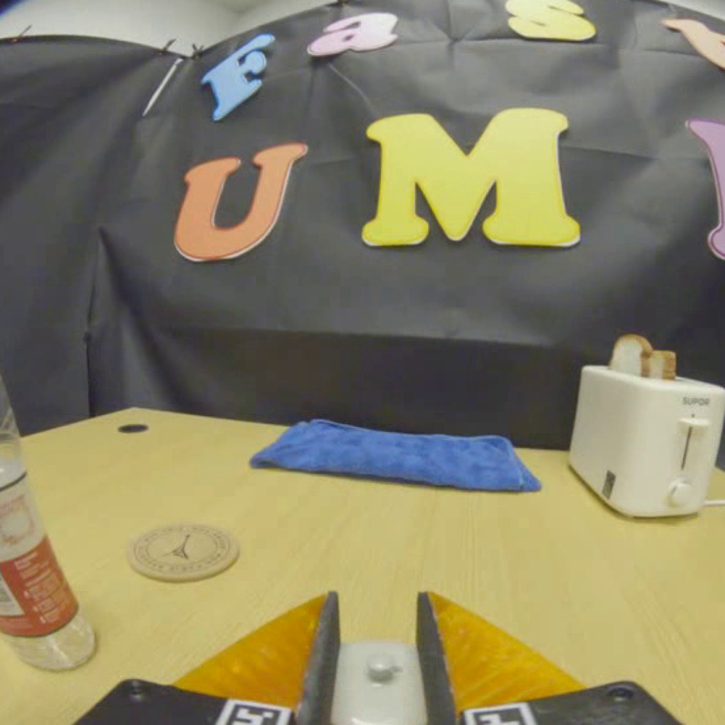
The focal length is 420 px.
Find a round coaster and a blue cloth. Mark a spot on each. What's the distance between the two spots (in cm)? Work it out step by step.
Round coaster: pixel (187, 550), depth ≈ 28.8 cm
Blue cloth: pixel (321, 445), depth ≈ 55.1 cm
Gap in the image plane ≈ 10.3 cm
Depth gap = 55.1 − 28.8 = 26.3 cm
Total distance = √(gap in the image plane² + depth gap²) = √(10.3² + 26.3²) = 28.2 cm
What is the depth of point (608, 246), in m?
0.512
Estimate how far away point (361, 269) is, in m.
0.661
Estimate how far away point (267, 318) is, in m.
0.715
